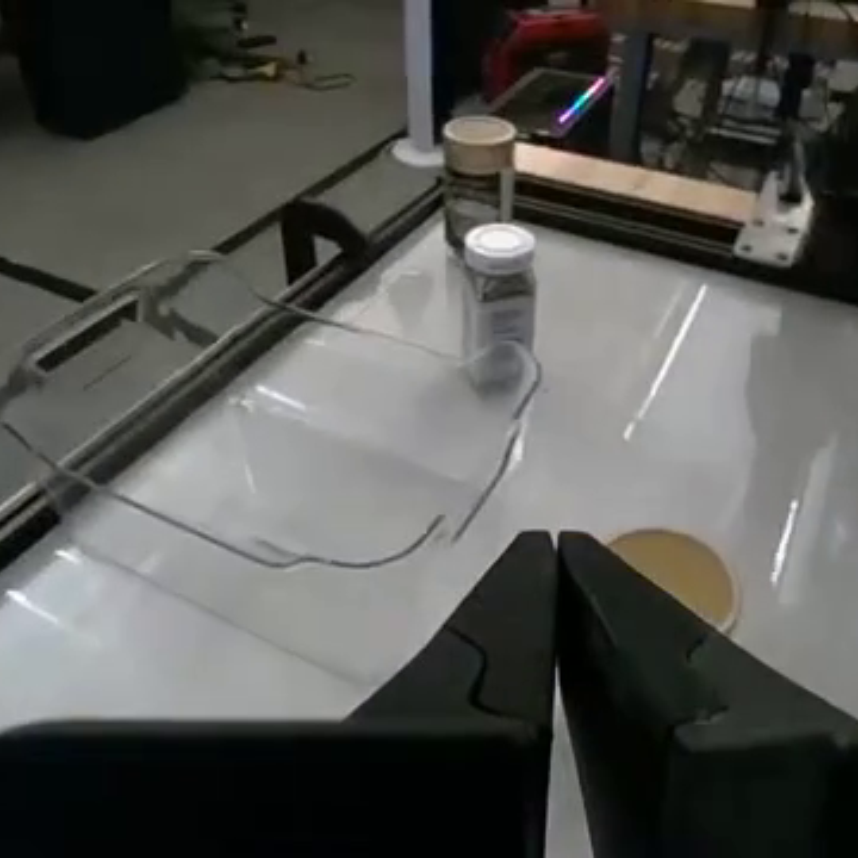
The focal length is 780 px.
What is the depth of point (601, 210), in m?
0.77
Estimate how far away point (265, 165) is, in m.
3.04
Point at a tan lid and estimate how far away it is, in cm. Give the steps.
Position in the image: (475, 134)
Opposite edges: (444, 146), (513, 146)
Span in the image = 513 - 444 = 69 px
True span: about 5.6 cm
Depth = focal length * true span / span in the image = 780 * 5.6 / 69 = 63.3 cm
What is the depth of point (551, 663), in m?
0.07
